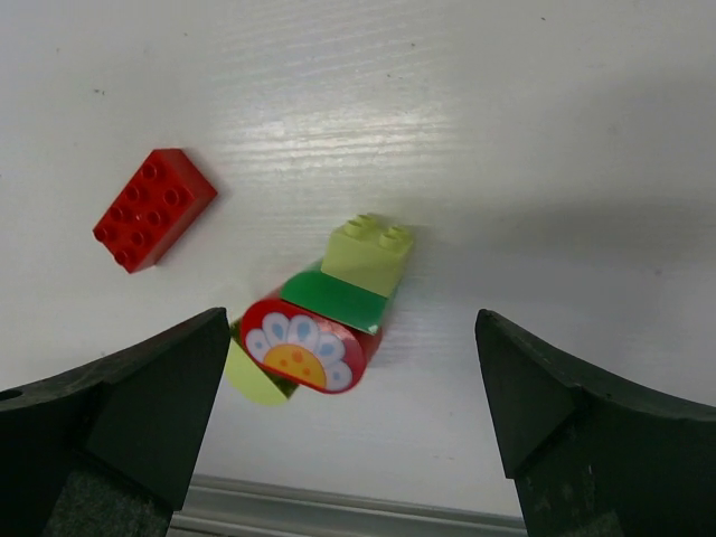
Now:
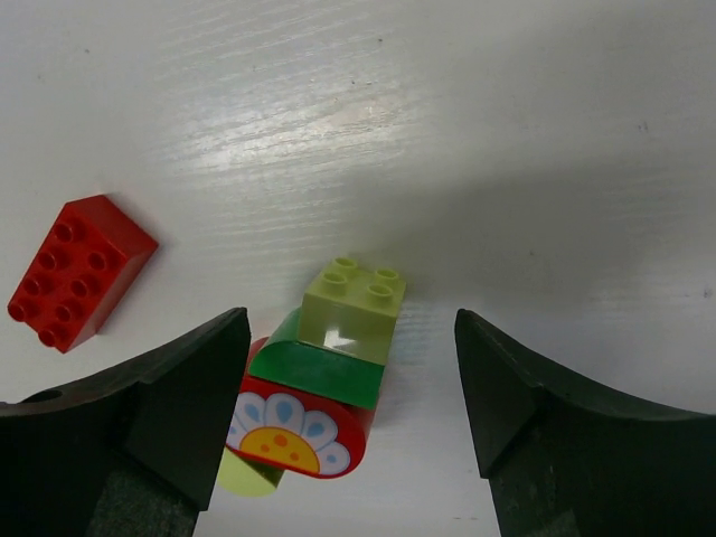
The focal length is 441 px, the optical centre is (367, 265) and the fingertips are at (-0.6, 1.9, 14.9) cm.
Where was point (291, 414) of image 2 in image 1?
[308, 334]
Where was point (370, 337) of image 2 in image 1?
[379, 273]
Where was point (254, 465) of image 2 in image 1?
[273, 378]
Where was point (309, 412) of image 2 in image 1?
[323, 333]
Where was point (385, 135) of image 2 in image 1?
[410, 120]
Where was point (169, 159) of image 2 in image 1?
[236, 124]
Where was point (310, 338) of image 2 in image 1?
[331, 270]
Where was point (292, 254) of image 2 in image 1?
[324, 211]
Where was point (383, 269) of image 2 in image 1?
[397, 227]
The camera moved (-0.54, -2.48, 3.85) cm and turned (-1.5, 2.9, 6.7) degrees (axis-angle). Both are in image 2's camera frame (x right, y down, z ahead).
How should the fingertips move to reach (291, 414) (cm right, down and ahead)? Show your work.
In image 1: (308, 334)
Lens distortion: small
With the camera's turn undone = (308, 334) rotated by (1.5, -2.9, -6.7) degrees = (293, 330)
Parallax in y = 330 - 414 = -84 px
Pixels from centre = 330 - 265 = 65 px
Depth = (focal length × move down - pixels from centre × move ahead) / parallax = (441 × (-2.48) - 65 × 3.85) / (-84) = (-1093.68 - 250.25) / (-84) = -1343.93 / (-84) = 16.0 cm
Right of the camera = (x - centre x) × depth / focal length = (291 - 367) × 16.0 / 441 = -2.8 cm
Down from the camera = (y - centre y) × depth / focal length = (414 - 265) × 16.0 / 441 = 5.4 cm
Offset = (right, down, depth) - fingertips = (-2.8, 5.4, 16.0) - (-0.6, 1.9, 14.9) = (-2.2, 3.5, 1.1) cm
Would closing now pinch that exact spot? no
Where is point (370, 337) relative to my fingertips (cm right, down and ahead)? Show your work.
In image 1: (379, 273)
Lens distortion: small
With the camera's turn undone = (379, 273) rotated by (1.5, -2.9, -6.7) degrees = (357, 261)
Parallax in y = 261 - 337 = -76 px
Pixels from centre = 261 - 265 = -4 px
Depth = (focal length × move down - pixels from centre × move ahead) / parallax = (441 × (-2.48) - (-4) × 3.85) / (-76) = (-1093.68 - (-15.4)) / (-76) = -1078.28 / (-76) = 14.2 cm
Right of the camera = (x - centre x) × depth / focal length = (370 - 367) × 14.2 / 441 = 0.1 cm
Down from the camera = (y - centre y) × depth / focal length = (337 - 265) × 14.2 / 441 = 2.3 cm
Offset = (right, down, depth) - fingertips = (0.1, 2.3, 14.2) - (-0.6, 1.9, 14.9) = (0.7, 0.4, -0.7) cm
Would closing now pinch that exact spot? yes
